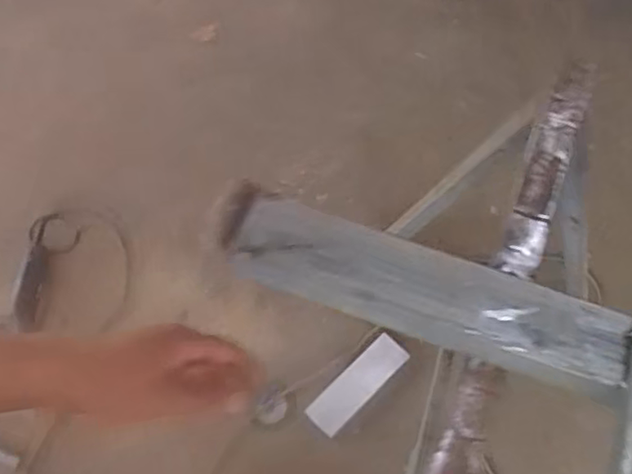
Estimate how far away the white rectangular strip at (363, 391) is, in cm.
140.3
